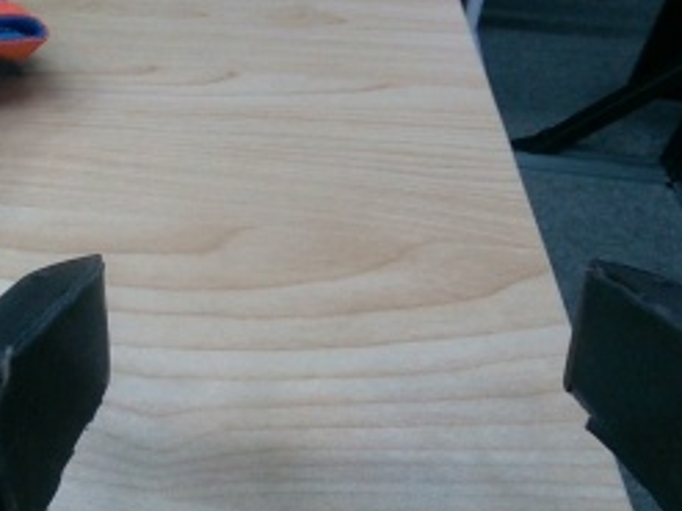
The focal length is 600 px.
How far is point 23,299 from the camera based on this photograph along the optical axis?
7.6 centimetres

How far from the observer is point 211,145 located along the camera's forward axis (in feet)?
0.69

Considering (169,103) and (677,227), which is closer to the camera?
(169,103)

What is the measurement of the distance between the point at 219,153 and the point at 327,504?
128 millimetres

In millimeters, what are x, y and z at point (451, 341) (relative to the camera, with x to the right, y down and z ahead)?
(28, 22, 158)

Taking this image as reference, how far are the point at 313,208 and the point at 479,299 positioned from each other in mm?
58

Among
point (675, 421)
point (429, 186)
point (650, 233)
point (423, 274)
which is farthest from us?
point (650, 233)

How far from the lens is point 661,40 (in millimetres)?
1248

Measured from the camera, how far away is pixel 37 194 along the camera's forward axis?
0.598ft

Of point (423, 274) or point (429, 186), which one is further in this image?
point (429, 186)

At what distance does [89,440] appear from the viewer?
12.5 centimetres

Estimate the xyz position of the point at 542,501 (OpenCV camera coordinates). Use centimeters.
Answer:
(4.2, 5.2, 12.9)

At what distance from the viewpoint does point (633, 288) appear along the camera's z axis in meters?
0.09

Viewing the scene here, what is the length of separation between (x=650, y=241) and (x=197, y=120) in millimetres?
1115

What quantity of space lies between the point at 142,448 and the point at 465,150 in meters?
0.15

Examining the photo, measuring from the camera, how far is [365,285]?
169mm

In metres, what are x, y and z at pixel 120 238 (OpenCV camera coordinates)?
(-0.065, -0.005, 0.172)

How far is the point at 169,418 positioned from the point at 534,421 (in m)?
0.08

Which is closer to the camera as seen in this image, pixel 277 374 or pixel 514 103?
pixel 277 374

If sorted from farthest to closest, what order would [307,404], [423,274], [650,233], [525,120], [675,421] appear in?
[525,120] → [650,233] → [423,274] → [307,404] → [675,421]

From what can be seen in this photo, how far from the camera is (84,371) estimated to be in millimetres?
83

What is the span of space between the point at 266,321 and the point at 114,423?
1.79 inches

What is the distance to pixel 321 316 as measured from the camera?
159mm
